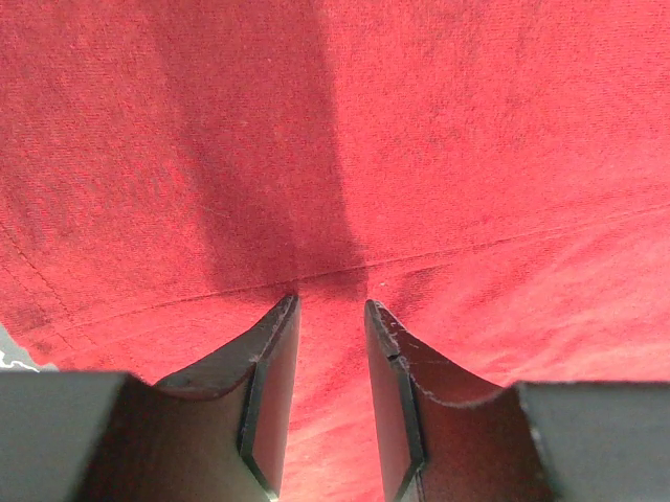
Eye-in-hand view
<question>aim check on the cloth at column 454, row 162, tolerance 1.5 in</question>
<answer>No.</answer>
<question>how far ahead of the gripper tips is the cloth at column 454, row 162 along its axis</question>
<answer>24 mm.</answer>
